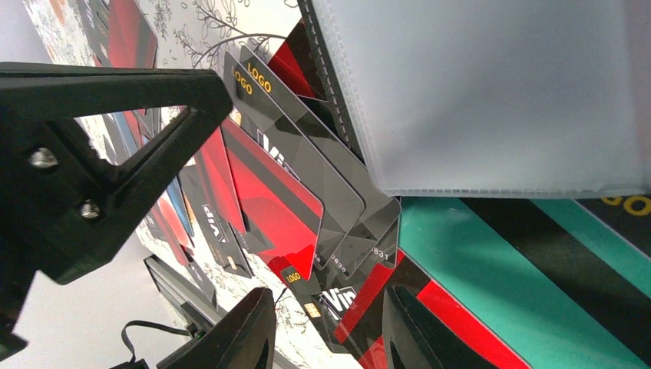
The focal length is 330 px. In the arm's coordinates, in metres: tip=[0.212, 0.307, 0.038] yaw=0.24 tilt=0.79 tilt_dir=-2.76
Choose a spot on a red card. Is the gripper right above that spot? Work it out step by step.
Red card: at (269, 204)
Going straight down, the gripper lands at: (394, 255)
Error right in the picture ≈ -0.074 m
Error up in the picture ≈ -0.013 m, after correcting for the viewing angle (in raw pixels, the point is above the landing spot)
Picture right, in the arm's axes = (cos(yaw), sin(yaw)) = (cos(0.24), sin(0.24)) = (0.971, 0.238)
Picture up, in the arm's axes = (-sin(yaw), cos(yaw)) = (-0.238, 0.971)
Move = error right × picture right + error up × picture up = -0.074 × (0.971, 0.238) + (-0.013) × (-0.238, 0.971) = (-0.069, -0.030) m
New position = tip + move = (0.212, 0.307) + (-0.069, -0.030) = (0.143, 0.277) m
Distance to move = √((-0.069)² + (-0.030)²) = 0.075 m
Lined up (within 0.02 m)? 0.075 ≥ 0.02, so no
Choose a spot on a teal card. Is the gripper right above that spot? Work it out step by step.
Teal card: at (507, 262)
Going straight down, the gripper lands at: (394, 255)
Error right in the picture ≈ 0.032 m
Error up in the picture ≈ 0.018 m, after correcting for the viewing angle (in raw pixels, the point is below the landing spot)
Picture right, in the arm's axes = (cos(yaw), sin(yaw)) = (cos(0.24), sin(0.24)) = (0.971, 0.238)
Picture up, in the arm's axes = (-sin(yaw), cos(yaw)) = (-0.238, 0.971)
Move = error right × picture right + error up × picture up = 0.032 × (0.971, 0.238) + 0.018 × (-0.238, 0.971) = (0.027, 0.025) m
New position = tip + move = (0.212, 0.307) + (0.027, 0.025) = (0.239, 0.332) m
Distance to move = √(0.027² + 0.025²) = 0.037 m
Lined up (within 0.02 m)? 0.037 ≥ 0.02, so no
